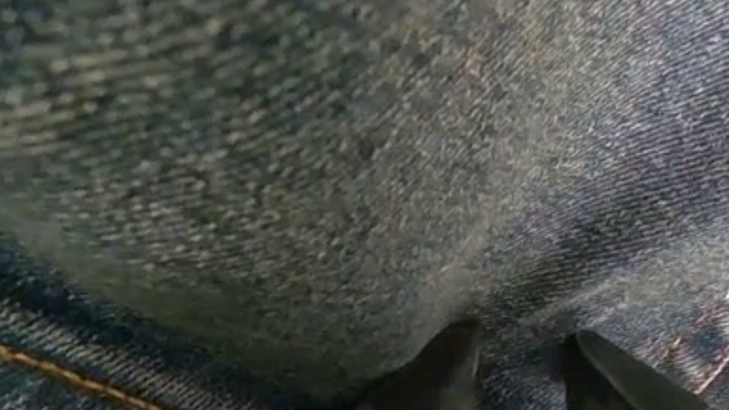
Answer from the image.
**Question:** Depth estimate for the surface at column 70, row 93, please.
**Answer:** 3.0 inches.

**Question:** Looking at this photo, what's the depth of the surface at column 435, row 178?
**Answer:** The surface at column 435, row 178 sits about 3.5 inches away.

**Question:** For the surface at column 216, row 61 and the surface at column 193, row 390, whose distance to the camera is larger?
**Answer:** Looks like the surface at column 193, row 390.

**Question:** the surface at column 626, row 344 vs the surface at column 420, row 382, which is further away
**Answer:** Farther: the surface at column 626, row 344

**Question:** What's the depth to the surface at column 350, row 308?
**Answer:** That's 3.8 inches.

